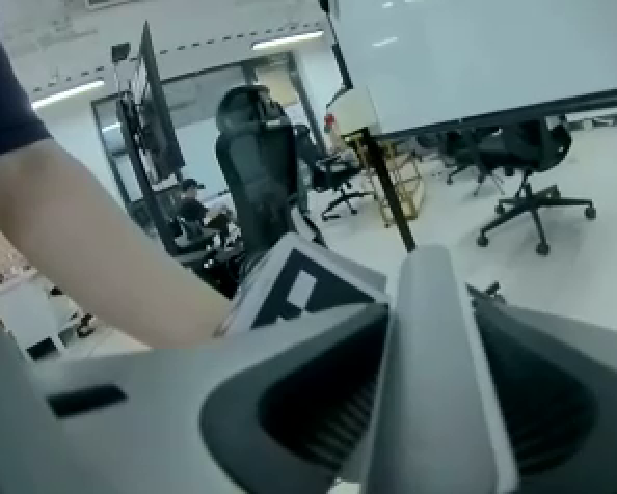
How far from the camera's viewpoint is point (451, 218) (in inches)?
84.16

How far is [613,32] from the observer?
0.14 metres

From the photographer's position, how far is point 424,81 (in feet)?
1.60

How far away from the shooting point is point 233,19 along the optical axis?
4031mm

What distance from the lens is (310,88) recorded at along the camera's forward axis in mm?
4951

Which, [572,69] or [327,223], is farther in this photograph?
[327,223]

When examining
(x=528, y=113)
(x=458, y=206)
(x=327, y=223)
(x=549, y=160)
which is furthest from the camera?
(x=327, y=223)

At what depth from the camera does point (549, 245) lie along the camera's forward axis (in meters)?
1.27

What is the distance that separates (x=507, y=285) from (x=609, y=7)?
4.424 feet

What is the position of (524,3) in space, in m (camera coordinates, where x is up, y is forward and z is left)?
(0.258, 0.211, -0.219)

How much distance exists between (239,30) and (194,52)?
818 millimetres

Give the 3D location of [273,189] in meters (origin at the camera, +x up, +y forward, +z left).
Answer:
(0.222, 1.300, 0.145)

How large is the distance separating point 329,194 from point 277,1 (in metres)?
2.72

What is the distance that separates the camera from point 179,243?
2023 millimetres

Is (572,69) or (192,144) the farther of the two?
(192,144)

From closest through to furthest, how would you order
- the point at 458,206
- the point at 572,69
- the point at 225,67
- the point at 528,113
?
1. the point at 572,69
2. the point at 528,113
3. the point at 458,206
4. the point at 225,67

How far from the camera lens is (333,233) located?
126.32 inches

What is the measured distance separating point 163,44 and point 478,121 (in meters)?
5.28

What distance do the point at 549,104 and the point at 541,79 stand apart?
1.27 inches

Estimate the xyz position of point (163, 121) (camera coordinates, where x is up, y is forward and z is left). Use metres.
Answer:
(0.546, 1.476, 0.727)

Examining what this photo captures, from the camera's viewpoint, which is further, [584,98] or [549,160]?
[549,160]

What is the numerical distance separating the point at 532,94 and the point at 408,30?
0.29 meters

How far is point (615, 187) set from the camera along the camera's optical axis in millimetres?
1235
